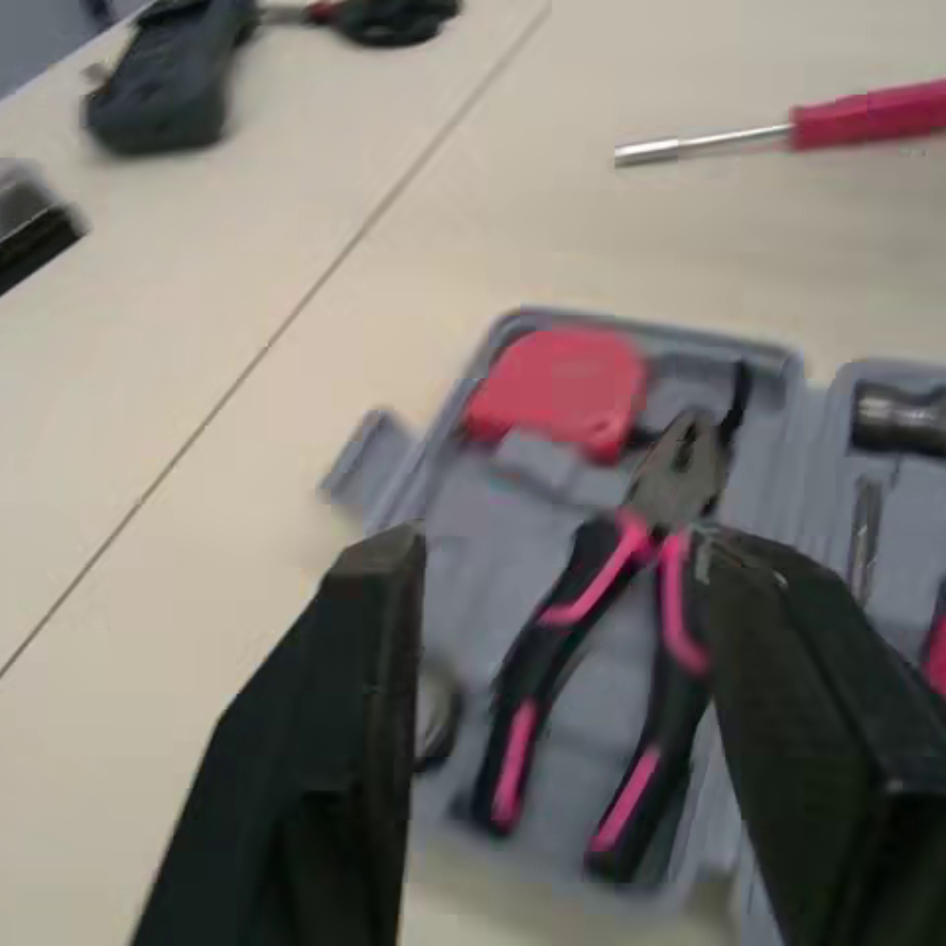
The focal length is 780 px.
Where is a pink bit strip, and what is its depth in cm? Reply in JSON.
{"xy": [649, 763], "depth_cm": 19.5}
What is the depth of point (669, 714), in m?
0.20
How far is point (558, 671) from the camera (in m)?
0.22
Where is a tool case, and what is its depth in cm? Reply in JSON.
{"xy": [499, 507], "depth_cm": 26.4}
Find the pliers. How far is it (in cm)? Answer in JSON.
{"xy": [678, 477], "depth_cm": 25.5}
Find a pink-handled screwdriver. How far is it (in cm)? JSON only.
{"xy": [933, 107], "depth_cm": 37.7}
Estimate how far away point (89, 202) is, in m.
0.48
